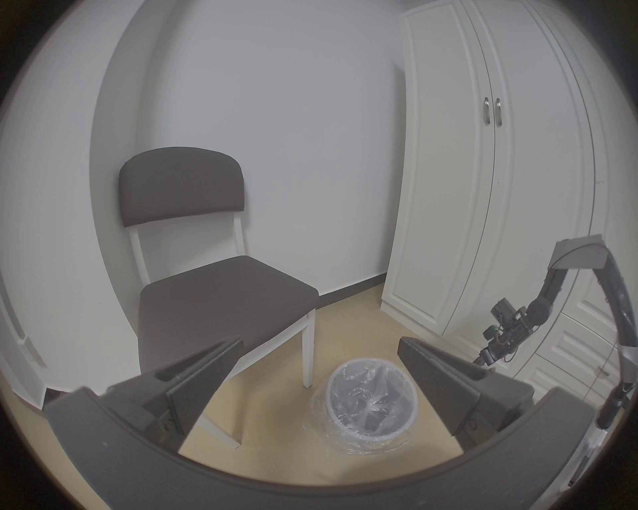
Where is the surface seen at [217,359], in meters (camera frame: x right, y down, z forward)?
(-0.048, 0.049, 0.066)

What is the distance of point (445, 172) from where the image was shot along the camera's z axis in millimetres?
552

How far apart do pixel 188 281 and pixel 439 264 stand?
91.3cm

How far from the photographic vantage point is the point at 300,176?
0.680 meters

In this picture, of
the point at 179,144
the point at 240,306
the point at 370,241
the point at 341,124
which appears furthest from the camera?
the point at 370,241

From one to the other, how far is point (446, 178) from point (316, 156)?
550mm

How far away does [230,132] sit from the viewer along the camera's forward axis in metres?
0.476

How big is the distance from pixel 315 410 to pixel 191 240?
657 mm

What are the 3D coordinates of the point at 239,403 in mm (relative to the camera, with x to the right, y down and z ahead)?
(-278, 521, 453)

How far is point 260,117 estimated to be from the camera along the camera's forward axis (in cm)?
50.6

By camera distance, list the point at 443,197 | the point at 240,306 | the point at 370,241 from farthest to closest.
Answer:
the point at 370,241 → the point at 443,197 → the point at 240,306

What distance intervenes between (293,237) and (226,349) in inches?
27.88

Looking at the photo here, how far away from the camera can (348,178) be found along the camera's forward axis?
811mm

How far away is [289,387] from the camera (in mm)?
543

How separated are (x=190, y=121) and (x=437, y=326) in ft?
4.253

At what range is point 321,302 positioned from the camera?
101.5 centimetres

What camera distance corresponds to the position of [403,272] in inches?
32.49

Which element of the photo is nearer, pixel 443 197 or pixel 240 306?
pixel 240 306

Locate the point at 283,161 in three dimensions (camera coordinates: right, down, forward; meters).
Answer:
(-0.138, -0.374, 0.618)

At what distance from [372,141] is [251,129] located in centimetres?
63.7

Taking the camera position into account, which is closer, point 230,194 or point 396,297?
point 230,194

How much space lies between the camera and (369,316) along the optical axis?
96.0 cm

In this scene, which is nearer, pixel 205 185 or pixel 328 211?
pixel 205 185
